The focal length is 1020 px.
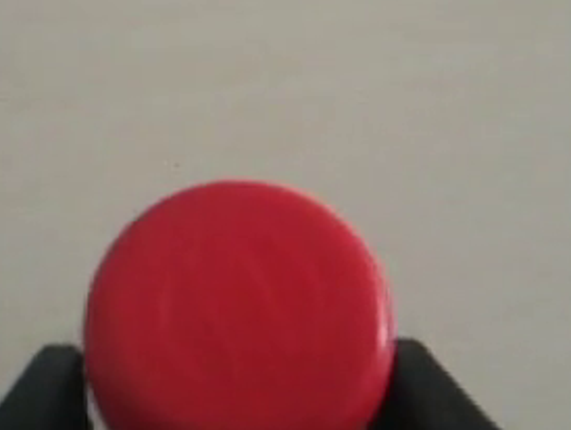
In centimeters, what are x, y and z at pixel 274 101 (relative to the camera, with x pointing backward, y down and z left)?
(-44.7, -5.0, 0.5)

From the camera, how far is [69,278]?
1.230 ft

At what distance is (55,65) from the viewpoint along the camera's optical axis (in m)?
0.449

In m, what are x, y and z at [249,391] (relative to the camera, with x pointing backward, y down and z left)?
(-0.099, 0.017, 0.004)

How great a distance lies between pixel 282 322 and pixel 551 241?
1.065ft

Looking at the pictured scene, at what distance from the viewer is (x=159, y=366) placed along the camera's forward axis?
0.324ft

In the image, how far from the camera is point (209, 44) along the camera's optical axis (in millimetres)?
468

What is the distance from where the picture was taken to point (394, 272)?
15.44 inches

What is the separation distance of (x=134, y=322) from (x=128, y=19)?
392mm

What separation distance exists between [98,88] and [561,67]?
0.212m

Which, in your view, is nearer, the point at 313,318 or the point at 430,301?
the point at 313,318

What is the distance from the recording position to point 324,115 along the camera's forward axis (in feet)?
1.456

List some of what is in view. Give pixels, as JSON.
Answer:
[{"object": "water bottle", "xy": [236, 316]}]

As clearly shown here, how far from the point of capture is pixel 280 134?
0.434 meters

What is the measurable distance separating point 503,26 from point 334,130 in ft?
0.378

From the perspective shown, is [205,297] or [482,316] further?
[482,316]

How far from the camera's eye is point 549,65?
0.479 metres
